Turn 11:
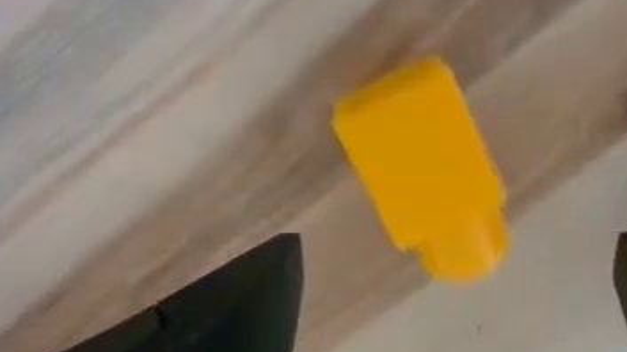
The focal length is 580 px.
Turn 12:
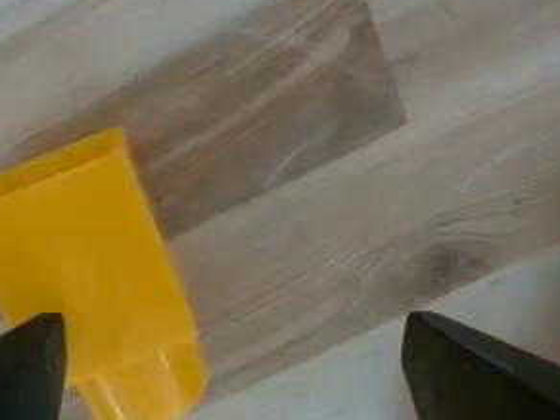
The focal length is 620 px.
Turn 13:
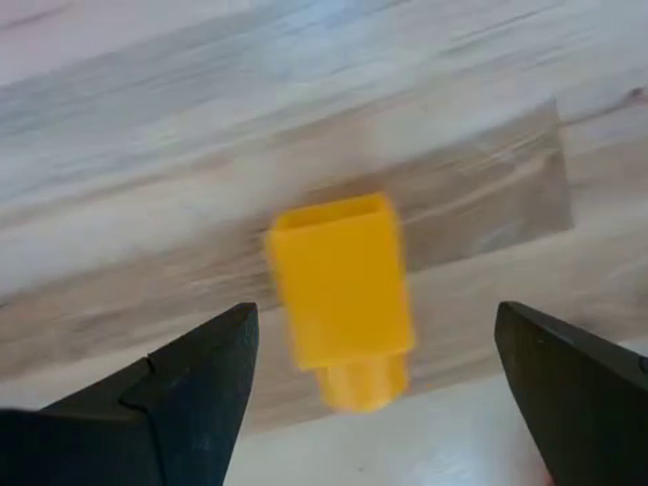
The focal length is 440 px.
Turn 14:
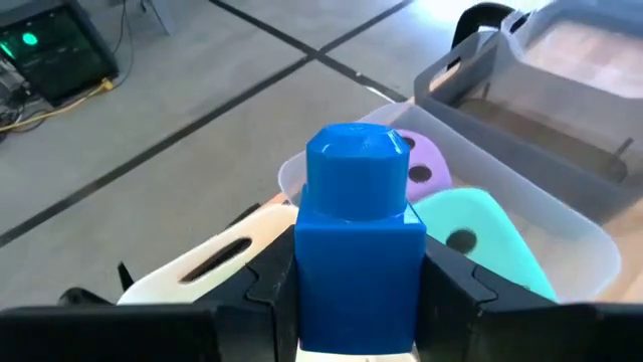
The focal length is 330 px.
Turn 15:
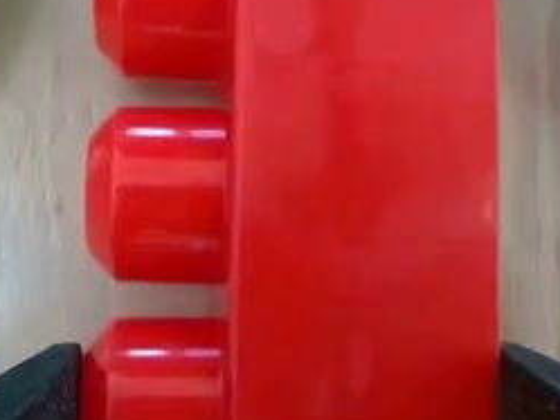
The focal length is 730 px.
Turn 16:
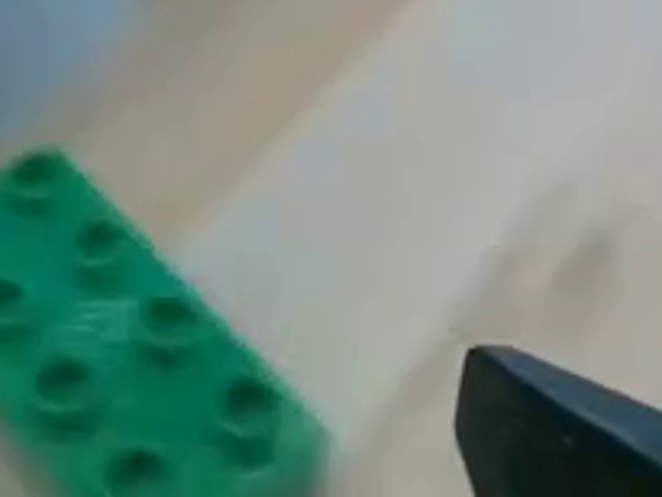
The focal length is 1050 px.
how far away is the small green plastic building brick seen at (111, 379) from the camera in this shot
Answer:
12.9 cm
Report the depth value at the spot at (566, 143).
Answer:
19.5 cm
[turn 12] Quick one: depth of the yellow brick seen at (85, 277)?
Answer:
10.4 cm
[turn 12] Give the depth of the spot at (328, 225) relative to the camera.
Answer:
14.6 cm
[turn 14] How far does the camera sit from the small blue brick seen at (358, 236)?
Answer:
7.8 cm
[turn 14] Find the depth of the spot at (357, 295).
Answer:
8.2 cm
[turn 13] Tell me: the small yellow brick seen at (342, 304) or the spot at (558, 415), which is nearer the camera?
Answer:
The spot at (558, 415)
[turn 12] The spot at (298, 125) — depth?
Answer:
13.8 cm
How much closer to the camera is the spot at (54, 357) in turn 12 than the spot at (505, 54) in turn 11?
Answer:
6.6 cm
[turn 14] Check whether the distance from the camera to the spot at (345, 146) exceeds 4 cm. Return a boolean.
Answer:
True
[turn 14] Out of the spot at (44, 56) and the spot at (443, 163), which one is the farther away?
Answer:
The spot at (44, 56)
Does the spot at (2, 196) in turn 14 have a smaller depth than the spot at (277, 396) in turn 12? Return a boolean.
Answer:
False
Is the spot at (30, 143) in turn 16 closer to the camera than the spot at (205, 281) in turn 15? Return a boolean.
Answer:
False
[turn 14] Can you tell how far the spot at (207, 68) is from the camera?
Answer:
215.8 cm
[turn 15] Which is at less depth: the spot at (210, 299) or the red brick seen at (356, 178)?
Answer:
The red brick seen at (356, 178)
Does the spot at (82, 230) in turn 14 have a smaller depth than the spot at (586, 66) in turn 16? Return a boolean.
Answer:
False
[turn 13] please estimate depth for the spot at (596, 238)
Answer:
13.4 cm
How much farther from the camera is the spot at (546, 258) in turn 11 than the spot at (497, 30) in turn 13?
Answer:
5.7 cm
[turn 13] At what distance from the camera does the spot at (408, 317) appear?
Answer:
11.0 cm
